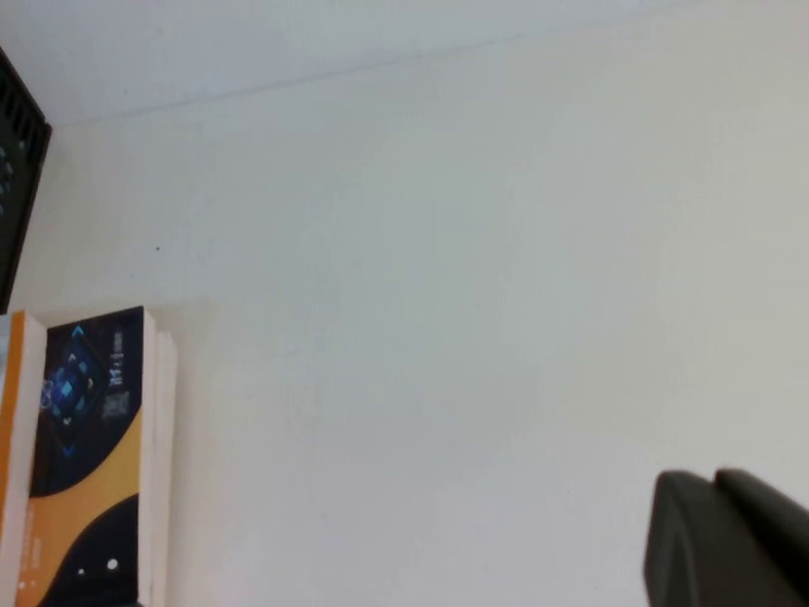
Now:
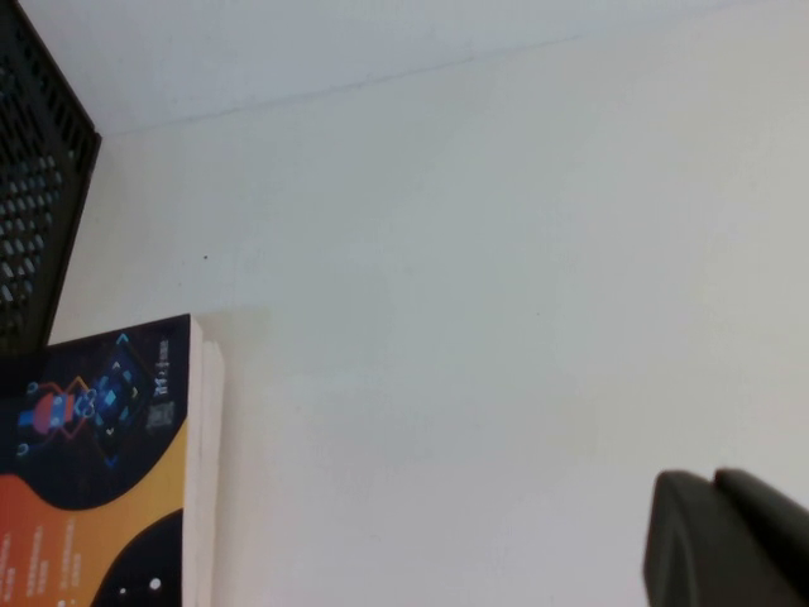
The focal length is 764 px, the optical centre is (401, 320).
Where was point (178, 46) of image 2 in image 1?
[128, 39]
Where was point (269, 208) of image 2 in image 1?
[220, 200]
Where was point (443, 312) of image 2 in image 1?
[387, 304]
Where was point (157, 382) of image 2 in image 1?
[112, 373]
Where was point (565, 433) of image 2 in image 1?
[498, 417]
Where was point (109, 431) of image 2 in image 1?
[66, 421]
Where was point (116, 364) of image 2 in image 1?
[72, 356]
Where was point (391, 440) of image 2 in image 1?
[337, 426]
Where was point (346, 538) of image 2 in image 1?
[295, 517]
